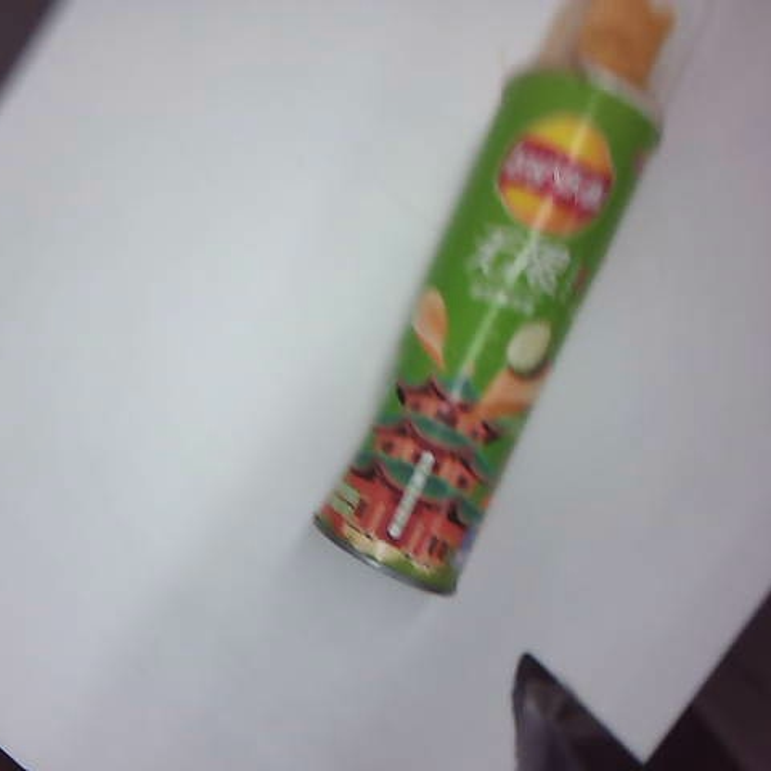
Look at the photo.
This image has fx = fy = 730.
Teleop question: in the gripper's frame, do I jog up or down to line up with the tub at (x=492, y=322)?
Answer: Down
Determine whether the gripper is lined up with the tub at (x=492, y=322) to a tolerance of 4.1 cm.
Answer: No
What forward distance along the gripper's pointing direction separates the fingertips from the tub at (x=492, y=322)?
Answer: Approx. 19.5 cm
